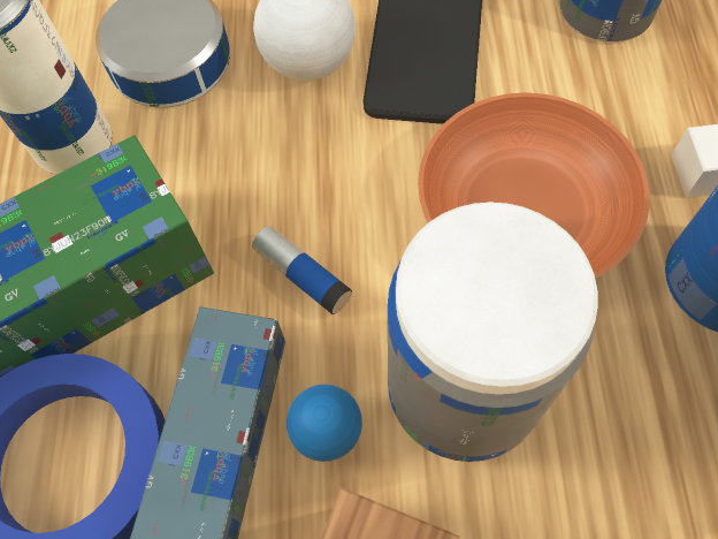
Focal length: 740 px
Say which is nearer to the lens: point (616,138) or the ball at (323,423).
Answer: the ball at (323,423)
need distance the jar at (486,327) to the can at (163,47)
Report lengths in cm.
Answer: roughly 31.3 centimetres
From where the camera stands, is the jar at (486,327) or the can at (163,47) closer?
Answer: the jar
is point (192,502) behind point (358,297) depth-wise
(yes/no)
Answer: no
